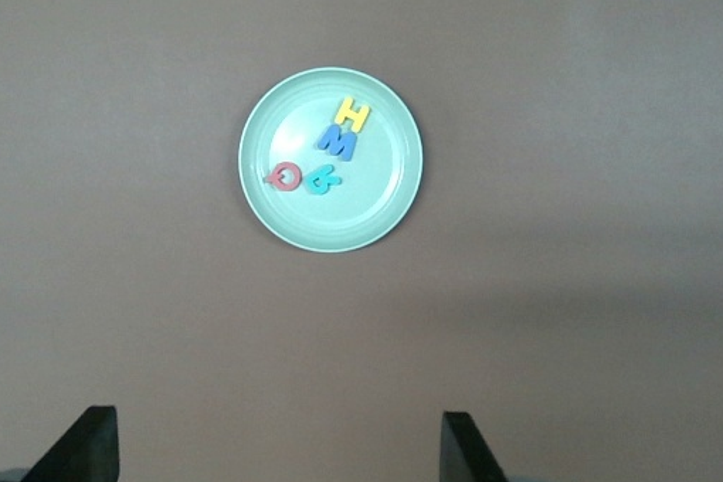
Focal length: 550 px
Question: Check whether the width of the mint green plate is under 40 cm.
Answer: yes

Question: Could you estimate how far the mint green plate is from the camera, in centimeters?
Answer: ~62.1 cm

